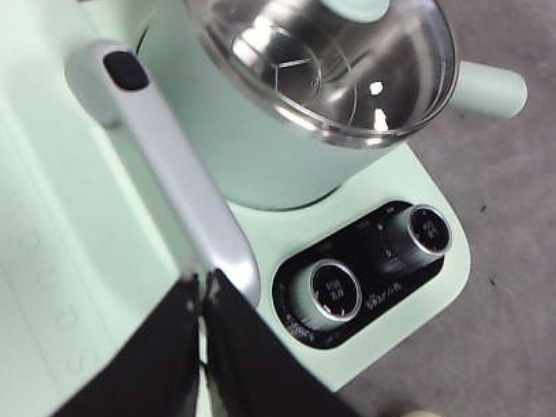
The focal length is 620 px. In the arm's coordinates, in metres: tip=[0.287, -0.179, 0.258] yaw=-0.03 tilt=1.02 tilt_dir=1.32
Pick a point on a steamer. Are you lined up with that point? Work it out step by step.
Steamer: at (261, 142)
Going straight down, the gripper lands: below the image
Gap right in the image ≈ 0.066 m
Gap up in the image ≈ 0.124 m
Image right, in the arm's axes = (cos(yaw), sin(yaw)) = (cos(-0.03), sin(-0.03)) = (1.000, -0.030)
Image up, in the arm's axes = (-sin(yaw), cos(yaw)) = (0.030, 1.000)
Move = gap right × image right + gap up × image up = 0.066 × (1.000, -0.030) + 0.124 × (0.030, 1.000) = (0.070, 0.122) m
New position = tip + move = (0.287, -0.179) + (0.070, 0.122) = (0.357, -0.057) m
Distance to move = √(0.070² + 0.122²) = 0.141 m
Lined up (within 0.02 m)? 0.141 ≥ 0.02, so no
